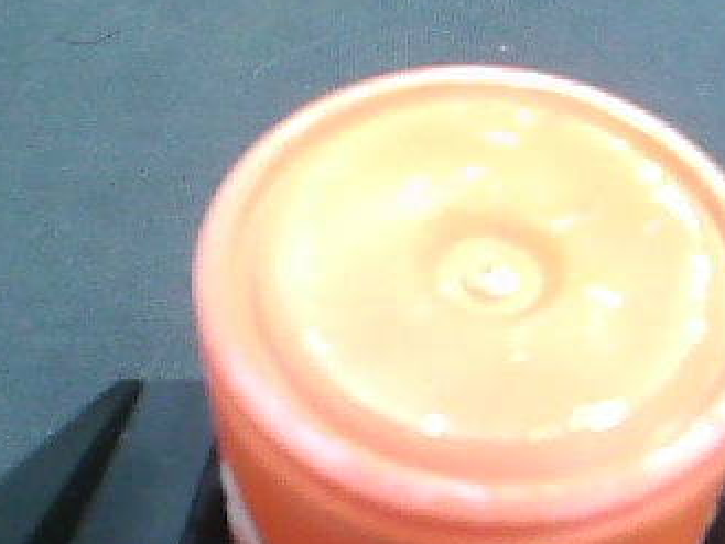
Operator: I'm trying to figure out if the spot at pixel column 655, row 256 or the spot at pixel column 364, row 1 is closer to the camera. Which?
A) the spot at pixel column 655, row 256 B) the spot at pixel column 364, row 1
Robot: A
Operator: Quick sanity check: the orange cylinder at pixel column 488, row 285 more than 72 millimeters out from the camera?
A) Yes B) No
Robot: A
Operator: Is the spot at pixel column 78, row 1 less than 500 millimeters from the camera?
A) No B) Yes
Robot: A
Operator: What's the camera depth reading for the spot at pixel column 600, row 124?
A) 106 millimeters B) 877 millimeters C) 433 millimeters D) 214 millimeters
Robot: A
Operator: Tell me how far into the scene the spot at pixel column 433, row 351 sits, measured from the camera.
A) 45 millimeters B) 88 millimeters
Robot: B
